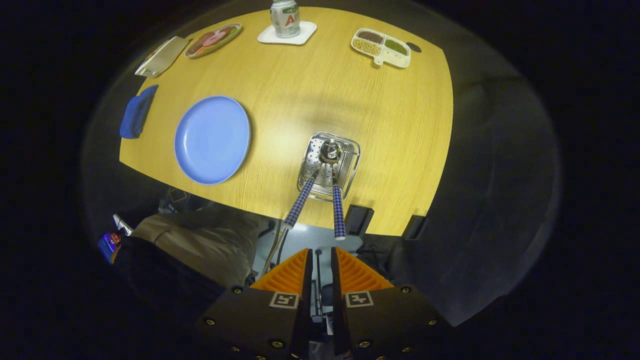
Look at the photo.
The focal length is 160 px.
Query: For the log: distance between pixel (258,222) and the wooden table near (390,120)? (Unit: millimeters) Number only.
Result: 673
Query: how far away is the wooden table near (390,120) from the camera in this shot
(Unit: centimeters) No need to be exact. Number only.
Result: 29
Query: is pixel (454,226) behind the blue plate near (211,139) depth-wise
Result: yep
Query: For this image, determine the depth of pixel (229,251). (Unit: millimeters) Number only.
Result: 371
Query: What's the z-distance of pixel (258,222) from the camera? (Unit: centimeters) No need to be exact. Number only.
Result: 68
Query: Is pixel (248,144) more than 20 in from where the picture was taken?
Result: nope
